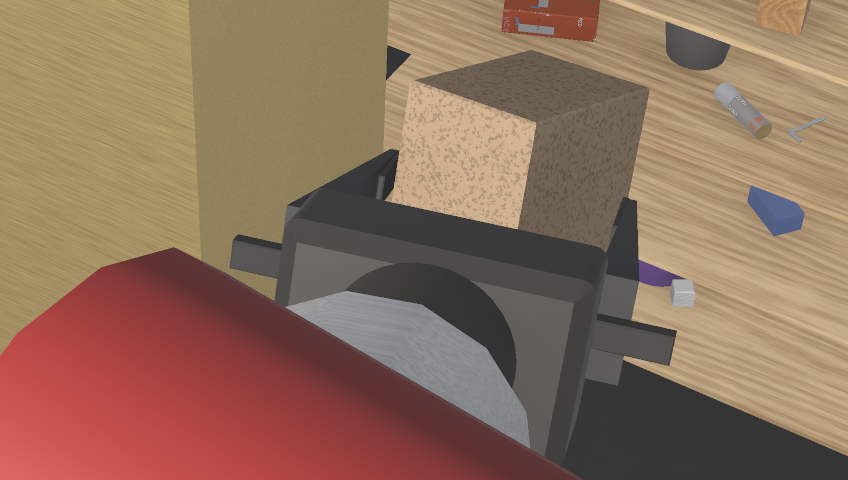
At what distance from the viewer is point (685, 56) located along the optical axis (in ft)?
5.890

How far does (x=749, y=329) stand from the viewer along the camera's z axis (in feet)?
6.381

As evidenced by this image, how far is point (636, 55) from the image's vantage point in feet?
5.962

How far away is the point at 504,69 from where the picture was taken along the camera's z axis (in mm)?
645

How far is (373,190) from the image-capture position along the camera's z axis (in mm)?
605

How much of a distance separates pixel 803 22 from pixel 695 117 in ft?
0.549

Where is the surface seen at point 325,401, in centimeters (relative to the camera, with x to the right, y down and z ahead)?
(-1.8, 2.9, 35.2)

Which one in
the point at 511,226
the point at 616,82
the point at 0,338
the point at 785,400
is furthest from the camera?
the point at 785,400

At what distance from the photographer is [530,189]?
1.981 ft

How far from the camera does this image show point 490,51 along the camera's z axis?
1.812 metres

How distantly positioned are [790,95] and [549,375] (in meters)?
1.334

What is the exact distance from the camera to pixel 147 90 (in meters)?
1.447

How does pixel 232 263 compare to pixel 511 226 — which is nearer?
pixel 232 263

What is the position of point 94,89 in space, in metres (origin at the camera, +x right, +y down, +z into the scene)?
(-0.252, -0.115, 1.477)

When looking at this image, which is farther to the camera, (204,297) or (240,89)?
(240,89)

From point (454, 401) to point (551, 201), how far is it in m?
0.225

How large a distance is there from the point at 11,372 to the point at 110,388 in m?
0.020

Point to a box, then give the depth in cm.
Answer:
[522,145], 59.8 cm
